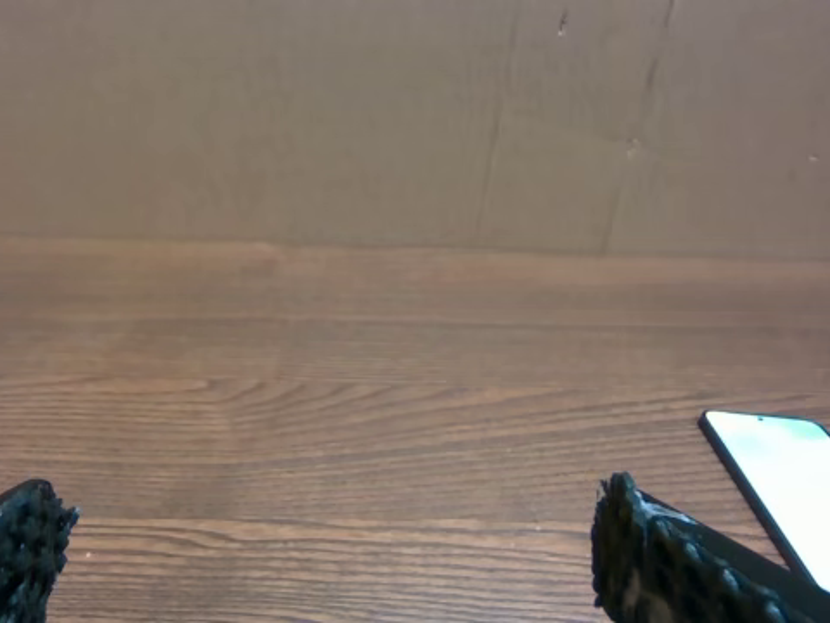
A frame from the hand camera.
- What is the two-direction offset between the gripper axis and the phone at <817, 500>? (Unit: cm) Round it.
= 27 right and 16 down
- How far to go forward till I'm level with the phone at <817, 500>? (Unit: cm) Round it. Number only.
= 17
